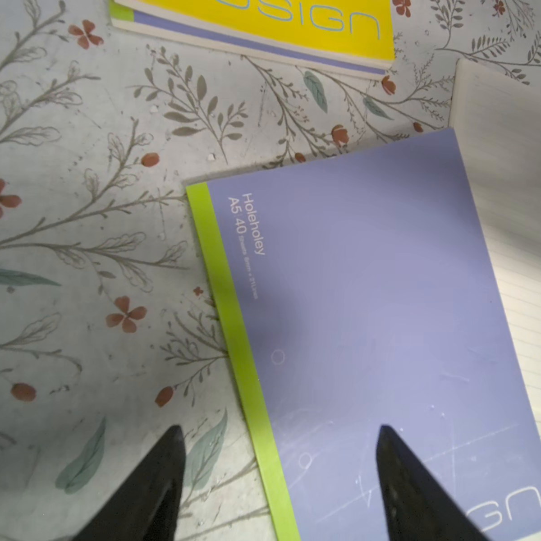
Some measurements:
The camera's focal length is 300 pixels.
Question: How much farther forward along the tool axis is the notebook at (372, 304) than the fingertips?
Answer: 3.0 inches from the fingertips.

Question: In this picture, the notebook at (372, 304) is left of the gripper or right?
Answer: Confirmed: right.

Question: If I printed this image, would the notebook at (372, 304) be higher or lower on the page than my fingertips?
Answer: The notebook at (372, 304) is higher in the image.

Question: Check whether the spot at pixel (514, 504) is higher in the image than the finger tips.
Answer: No.

